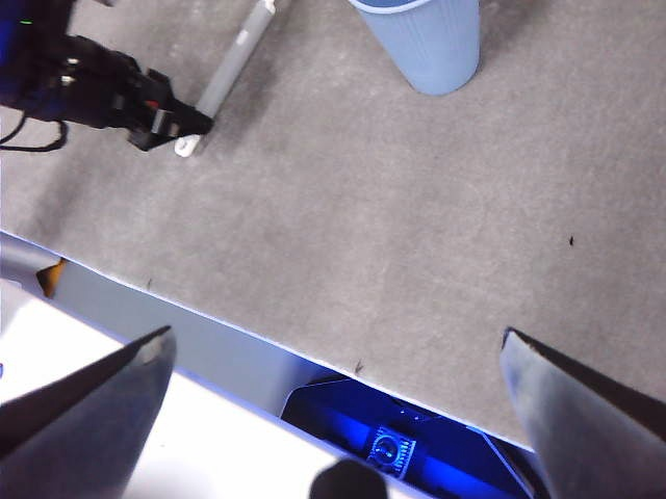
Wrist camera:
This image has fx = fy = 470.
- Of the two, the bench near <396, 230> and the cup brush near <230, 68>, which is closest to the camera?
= bench
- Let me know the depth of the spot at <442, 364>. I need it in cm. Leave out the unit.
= 30.5
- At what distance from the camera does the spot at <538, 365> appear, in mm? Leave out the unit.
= 113
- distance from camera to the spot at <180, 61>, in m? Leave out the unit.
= 0.497
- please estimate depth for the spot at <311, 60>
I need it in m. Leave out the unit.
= 0.425
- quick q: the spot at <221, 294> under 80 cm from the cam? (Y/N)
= Y
